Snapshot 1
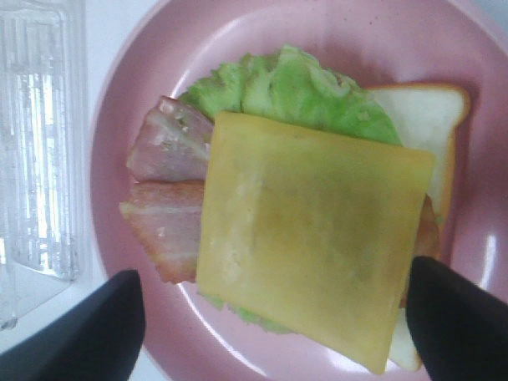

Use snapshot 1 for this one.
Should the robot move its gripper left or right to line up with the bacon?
left
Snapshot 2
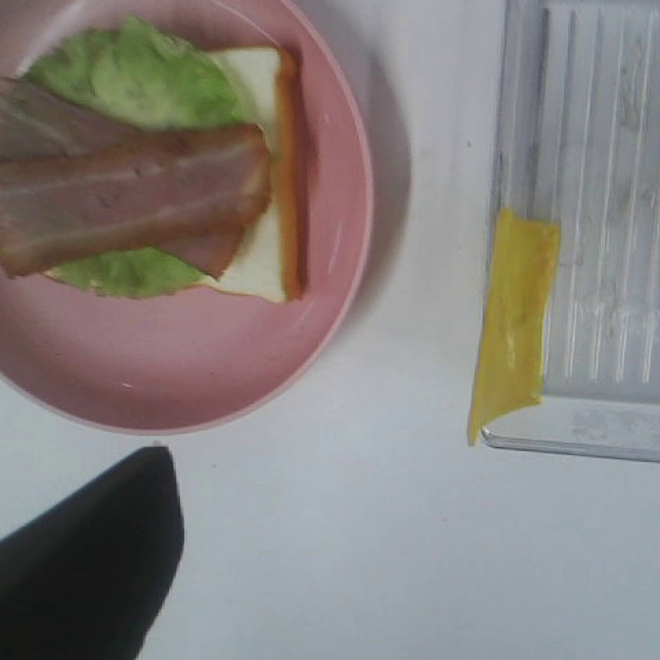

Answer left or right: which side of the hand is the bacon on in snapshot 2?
left
